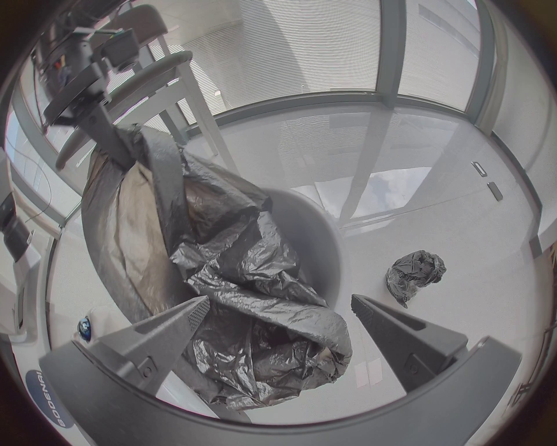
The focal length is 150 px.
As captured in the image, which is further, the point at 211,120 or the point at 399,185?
the point at 399,185

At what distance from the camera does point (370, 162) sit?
52.0cm

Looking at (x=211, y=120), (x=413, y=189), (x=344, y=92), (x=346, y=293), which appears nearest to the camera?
(x=346, y=293)

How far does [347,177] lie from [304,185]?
0.527 feet

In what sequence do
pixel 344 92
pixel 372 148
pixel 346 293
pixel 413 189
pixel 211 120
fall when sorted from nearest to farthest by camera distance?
pixel 346 293 → pixel 211 120 → pixel 413 189 → pixel 372 148 → pixel 344 92

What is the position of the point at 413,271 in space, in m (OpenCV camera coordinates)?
(0.233, 0.083, 0.197)

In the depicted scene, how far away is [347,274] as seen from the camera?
0.136m

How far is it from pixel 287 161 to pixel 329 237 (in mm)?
508

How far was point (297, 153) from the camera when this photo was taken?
1.979 feet

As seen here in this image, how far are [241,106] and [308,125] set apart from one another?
511 mm

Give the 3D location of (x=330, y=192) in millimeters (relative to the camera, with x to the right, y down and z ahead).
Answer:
(175, -103, 479)

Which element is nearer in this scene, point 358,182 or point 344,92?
point 358,182

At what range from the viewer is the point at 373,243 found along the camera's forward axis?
0.374 m

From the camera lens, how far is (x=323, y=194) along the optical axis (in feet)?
1.572

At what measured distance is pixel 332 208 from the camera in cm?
45.0

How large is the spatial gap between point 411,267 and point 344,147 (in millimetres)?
563

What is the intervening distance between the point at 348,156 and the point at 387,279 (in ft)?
1.562

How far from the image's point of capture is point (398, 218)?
1.287 ft

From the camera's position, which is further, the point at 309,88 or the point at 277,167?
the point at 309,88

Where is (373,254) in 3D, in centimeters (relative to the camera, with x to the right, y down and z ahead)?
(25.9, 8.4, 36.0)

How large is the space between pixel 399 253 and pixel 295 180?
40.8 cm

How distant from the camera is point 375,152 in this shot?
1.788 feet

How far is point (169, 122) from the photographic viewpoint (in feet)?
2.302
